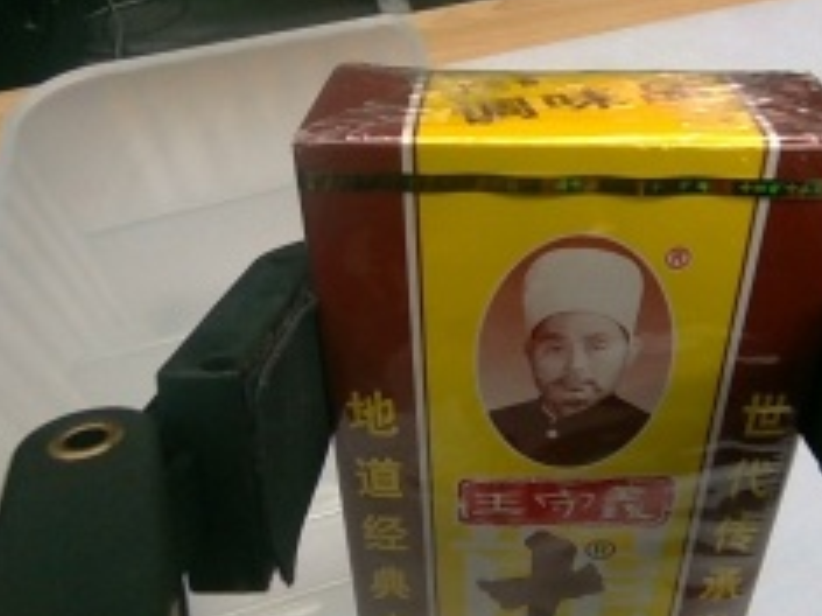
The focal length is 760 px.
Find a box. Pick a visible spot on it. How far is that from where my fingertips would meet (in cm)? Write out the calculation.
Where the fingertips would meet: at (554, 299), depth: about 11.4 cm
Box: at (585, 225), depth: about 7.9 cm
Forward = object depth - fingertip depth = 7.9 - 11.4 = -3.5 cm
Right of the fingertips: about 0.0 cm
Down from the fingertips: about -1.0 cm
Total distance = sqrt(forward^2 + right^2 + down^2) = sqrt((-3.5)^2 + 0.0^2 + (-1.0)^2) = 3.6 cm
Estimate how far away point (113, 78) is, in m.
0.230
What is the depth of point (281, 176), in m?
0.267
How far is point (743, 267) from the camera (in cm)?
8.2
